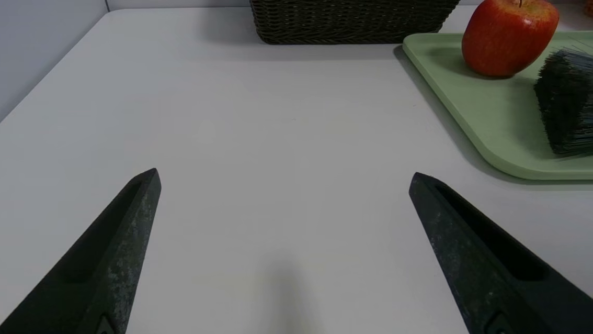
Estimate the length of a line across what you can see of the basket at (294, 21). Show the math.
Physical size ≈ 23.7 cm
Edges: (254, 22), (443, 22)
Size in the image = 443 − 254 = 189 px
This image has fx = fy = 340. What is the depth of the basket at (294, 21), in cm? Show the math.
Depth = focal length × physical size / size in the image = 340 × 23.7 / 189 = 42.6 cm
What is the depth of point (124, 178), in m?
0.260
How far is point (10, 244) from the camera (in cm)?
21.6
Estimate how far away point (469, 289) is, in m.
0.090
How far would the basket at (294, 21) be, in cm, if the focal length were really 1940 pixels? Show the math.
Depth = focal length × physical size / size in the image = 1940 × 23.7 / 189 = 243.3 cm
